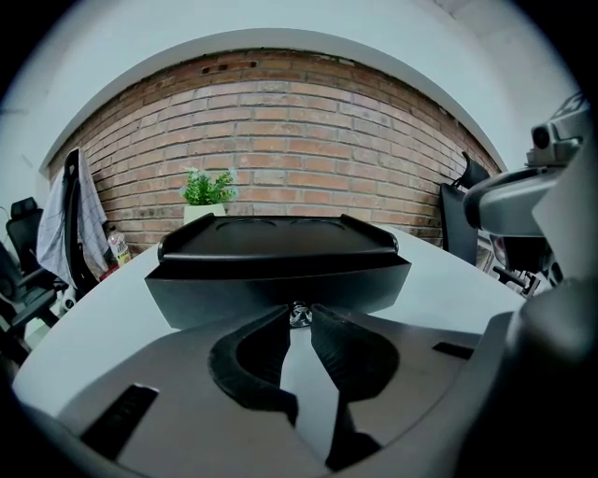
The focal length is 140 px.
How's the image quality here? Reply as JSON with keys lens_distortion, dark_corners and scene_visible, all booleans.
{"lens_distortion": true, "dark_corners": true, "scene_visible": true}
In this picture, how far from the camera is the spot at pixel <277, 176>? Tell me briefly.
The depth is 485 mm.
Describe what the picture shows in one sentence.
A wide-angle wrist view of a black gripper facing a black box-like object on a white table, with a potted plant, office chairs and a brick wall behind it.
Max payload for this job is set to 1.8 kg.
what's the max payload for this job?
1.8 kg
Is the camera closer to the spot at pixel <240, 111> than to the point @ <281, 245>? Return a boolean.
false
Say which is nearer to the lens: the spot at pixel <309, 155> or the spot at pixel <300, 361>. Tell me briefly.
The spot at pixel <300, 361> is the nearer one.
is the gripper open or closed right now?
It looks partly open, with a gap between the fingers.
